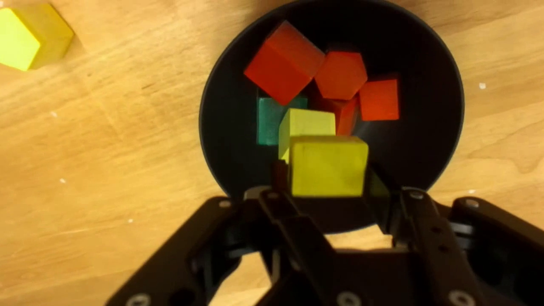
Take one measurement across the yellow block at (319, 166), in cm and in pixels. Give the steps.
Real span ≈ 3.8 cm
Edges: (290, 166), (366, 166)
Apparent span = 366 - 290 = 76 px
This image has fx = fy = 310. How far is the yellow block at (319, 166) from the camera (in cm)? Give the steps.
Depth = focal length * real span / apparent span = 310 * 3.8 / 76 = 15.5 cm
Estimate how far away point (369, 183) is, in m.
0.168
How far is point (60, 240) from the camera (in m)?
0.354
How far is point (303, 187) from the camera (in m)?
0.155
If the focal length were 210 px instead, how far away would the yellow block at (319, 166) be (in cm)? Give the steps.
Depth = focal length * real span / apparent span = 210 * 3.8 / 76 = 10.5 cm
